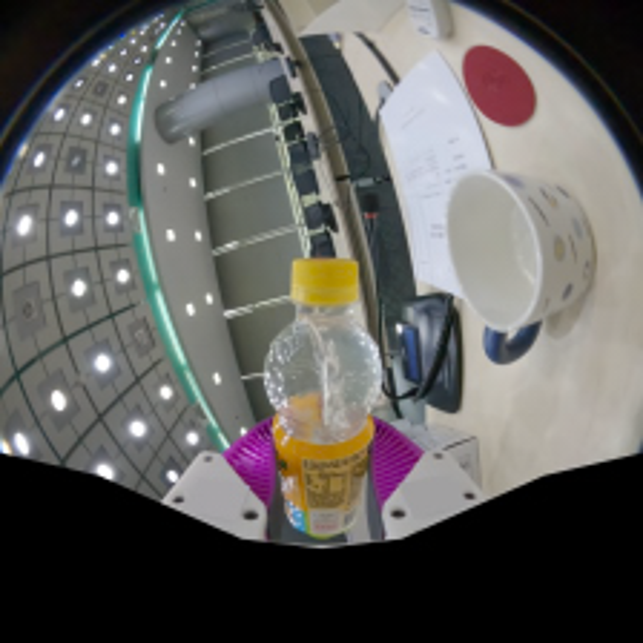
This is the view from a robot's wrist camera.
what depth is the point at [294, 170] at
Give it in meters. By my estimate, the point at [294, 170] is 4.38 m from the camera.
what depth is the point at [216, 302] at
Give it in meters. By my estimate, the point at [216, 302] is 4.75 m from the camera.
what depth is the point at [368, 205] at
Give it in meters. By my estimate, the point at [368, 205] is 0.33 m from the camera.
